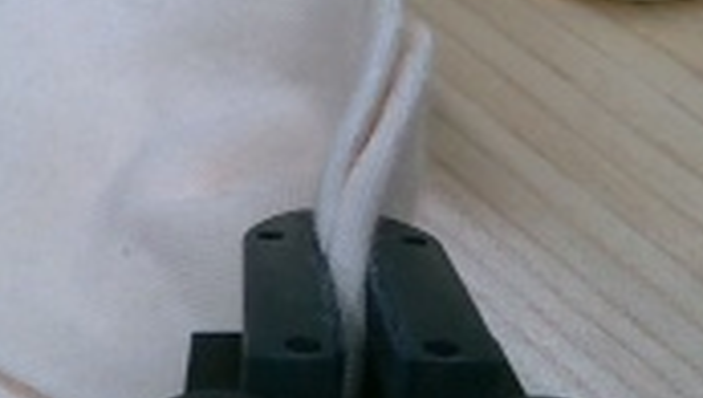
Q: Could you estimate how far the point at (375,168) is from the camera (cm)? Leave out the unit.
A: 10.0
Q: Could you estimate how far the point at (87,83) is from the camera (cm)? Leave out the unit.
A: 12.4
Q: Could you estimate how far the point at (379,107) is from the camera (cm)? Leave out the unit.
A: 10.4
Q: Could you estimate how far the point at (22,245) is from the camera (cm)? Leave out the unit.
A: 10.6
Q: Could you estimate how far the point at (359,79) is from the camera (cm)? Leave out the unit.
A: 10.6
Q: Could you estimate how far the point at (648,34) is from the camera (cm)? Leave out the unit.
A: 14.9
